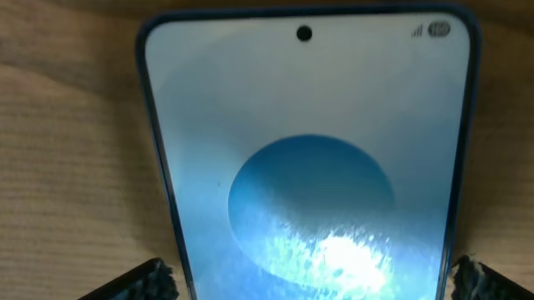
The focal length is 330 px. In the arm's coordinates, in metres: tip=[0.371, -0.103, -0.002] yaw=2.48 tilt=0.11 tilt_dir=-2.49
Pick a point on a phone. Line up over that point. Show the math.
Phone: pixel (310, 99)
Going straight down, the gripper lands at: (313, 280)
Error right in the image: about -0.001 m
Error up in the image: about 0.052 m
Image right, in the arm's axes = (cos(yaw), sin(yaw)) = (cos(2.48), sin(2.48)) = (-0.789, 0.614)
Image up, in the arm's axes = (-sin(yaw), cos(yaw)) = (-0.614, -0.789)
Move = error right * image right + error up * image up = -0.001 * (-0.789, 0.614) + 0.052 * (-0.614, -0.789) = (-0.031, -0.042) m
New position = tip + move = (0.371, -0.103) + (-0.031, -0.042) = (0.340, -0.145) m
Length of the move = sqrt((-0.031)^2 + (-0.042)^2) = 0.052 m
Lined up already (within 0.02 m)? 0.052 >= 0.02, so no
